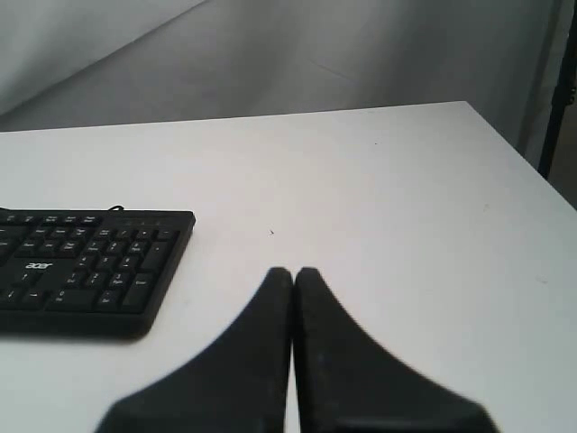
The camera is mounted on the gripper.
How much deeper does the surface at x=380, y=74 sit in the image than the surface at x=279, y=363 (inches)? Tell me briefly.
I'd say 32.8 inches.

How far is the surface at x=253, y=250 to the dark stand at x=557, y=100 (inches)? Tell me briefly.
29.4 inches

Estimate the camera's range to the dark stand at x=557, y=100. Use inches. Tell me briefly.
33.8 inches, roughly.

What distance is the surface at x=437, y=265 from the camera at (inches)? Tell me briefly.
About 15.1 inches.

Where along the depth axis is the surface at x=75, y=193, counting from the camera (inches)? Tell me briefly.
The camera is 20.1 inches from the surface at x=75, y=193.

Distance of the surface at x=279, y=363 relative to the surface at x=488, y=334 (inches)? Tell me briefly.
approx 11.9 inches

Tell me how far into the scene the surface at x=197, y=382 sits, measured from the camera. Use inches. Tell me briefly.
2.4 inches from the camera.

